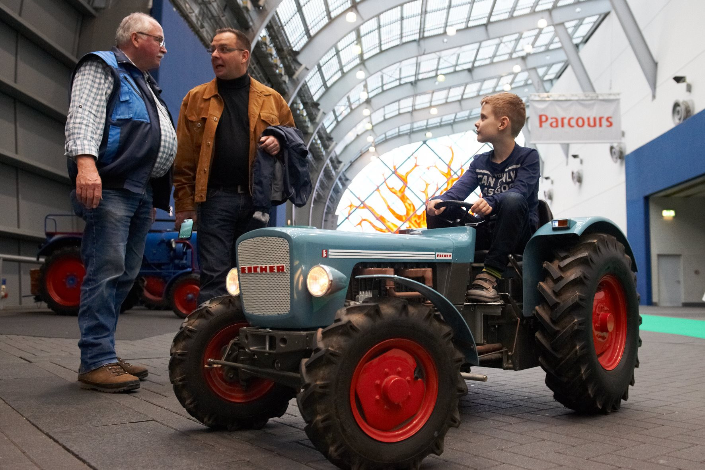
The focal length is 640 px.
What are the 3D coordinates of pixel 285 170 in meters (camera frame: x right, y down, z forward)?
(-0.33, -0.32, 3.19)

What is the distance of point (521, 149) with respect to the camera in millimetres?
3346

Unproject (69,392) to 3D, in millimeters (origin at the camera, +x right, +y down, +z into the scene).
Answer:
(-1386, 769, 3113)

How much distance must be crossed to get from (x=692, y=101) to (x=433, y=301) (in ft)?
43.2

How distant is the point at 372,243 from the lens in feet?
8.02

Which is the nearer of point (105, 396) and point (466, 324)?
point (466, 324)

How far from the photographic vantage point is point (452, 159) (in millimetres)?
30734

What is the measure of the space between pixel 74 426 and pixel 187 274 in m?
6.66

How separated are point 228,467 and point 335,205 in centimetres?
3538

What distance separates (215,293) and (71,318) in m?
5.70

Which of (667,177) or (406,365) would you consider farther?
(667,177)

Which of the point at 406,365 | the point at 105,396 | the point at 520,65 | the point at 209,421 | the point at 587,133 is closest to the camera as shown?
the point at 406,365

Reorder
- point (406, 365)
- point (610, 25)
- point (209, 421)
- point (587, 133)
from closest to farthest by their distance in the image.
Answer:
point (406, 365), point (209, 421), point (587, 133), point (610, 25)

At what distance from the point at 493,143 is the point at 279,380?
5.93 ft

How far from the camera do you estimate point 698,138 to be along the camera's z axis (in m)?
12.8

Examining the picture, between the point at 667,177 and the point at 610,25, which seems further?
the point at 610,25

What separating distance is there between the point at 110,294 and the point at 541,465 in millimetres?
2192

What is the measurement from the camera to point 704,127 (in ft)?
40.9

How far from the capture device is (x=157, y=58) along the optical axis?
3.45 m

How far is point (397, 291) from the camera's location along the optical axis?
2.62 metres

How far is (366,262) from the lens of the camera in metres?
2.45

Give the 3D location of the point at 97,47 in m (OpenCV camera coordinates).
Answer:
(-4.47, -3.29, 11.16)

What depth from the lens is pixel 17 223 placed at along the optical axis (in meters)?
9.91
